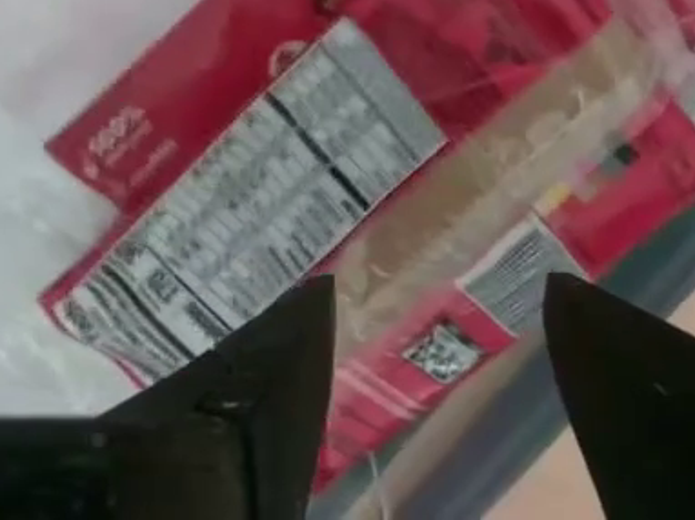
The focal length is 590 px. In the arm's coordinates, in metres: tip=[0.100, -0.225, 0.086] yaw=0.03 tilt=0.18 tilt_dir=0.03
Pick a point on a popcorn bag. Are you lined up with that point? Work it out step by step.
Popcorn bag: at (428, 113)
Going straight down, the gripper lands at: (368, 163)
Gap right in the image: about 0.006 m
Gap up in the image: about 0.028 m
Image right, in the arm's axes = (cos(yaw), sin(yaw)) = (cos(0.03), sin(0.03)) = (1.000, 0.030)
Image up, in the arm's axes = (-sin(yaw), cos(yaw)) = (-0.030, 1.000)
Move = gap right * image right + gap up * image up = 0.006 * (1.000, 0.030) + 0.028 * (-0.030, 1.000) = (0.005, 0.028) m
New position = tip + move = (0.100, -0.225) + (0.005, 0.028) = (0.105, -0.197) m
Length of the move = sqrt(0.005^2 + 0.028^2) = 0.028 m
Lined up (within 0.02 m)? 0.028 >= 0.02, so no
